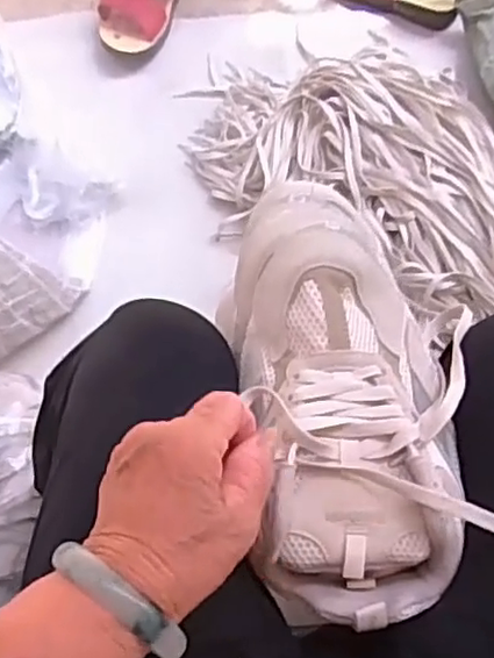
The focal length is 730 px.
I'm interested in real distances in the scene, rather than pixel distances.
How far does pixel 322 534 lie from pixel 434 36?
83.3 cm

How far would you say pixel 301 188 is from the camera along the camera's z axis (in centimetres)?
49.2

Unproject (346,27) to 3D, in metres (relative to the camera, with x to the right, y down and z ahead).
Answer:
(0.131, -0.391, 1.021)

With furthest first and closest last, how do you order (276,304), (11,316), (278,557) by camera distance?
1. (11,316)
2. (276,304)
3. (278,557)

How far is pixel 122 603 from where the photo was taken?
0.268 m

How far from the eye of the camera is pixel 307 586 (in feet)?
1.242

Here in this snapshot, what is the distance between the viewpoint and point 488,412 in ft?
1.708

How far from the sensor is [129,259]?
0.893m

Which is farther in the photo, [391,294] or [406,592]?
[391,294]

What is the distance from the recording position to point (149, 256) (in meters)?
0.895

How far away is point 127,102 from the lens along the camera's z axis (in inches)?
39.21

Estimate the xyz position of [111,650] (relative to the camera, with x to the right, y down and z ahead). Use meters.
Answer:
(-0.051, 0.121, 0.263)

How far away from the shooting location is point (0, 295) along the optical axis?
0.768 meters

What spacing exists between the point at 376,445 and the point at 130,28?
0.787 metres

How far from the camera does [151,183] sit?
94.3cm

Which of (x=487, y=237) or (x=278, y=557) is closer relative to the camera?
(x=278, y=557)

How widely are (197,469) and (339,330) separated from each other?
0.483 ft

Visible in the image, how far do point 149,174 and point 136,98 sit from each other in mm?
119

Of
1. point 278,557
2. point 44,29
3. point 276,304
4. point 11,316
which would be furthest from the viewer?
point 44,29

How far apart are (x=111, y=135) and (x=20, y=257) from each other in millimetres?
267

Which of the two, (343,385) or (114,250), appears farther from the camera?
(114,250)

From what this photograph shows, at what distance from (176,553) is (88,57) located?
86.8 cm

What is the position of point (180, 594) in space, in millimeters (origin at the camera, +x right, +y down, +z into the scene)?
(-26, 104, 277)
